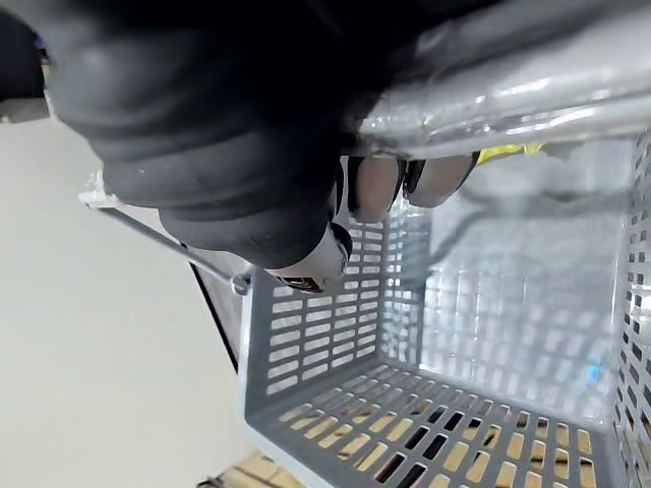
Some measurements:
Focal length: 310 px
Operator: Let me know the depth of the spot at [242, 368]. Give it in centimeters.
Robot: 26.5 cm
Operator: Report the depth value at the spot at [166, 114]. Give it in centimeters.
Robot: 4.7 cm
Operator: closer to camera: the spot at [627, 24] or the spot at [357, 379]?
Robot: the spot at [627, 24]
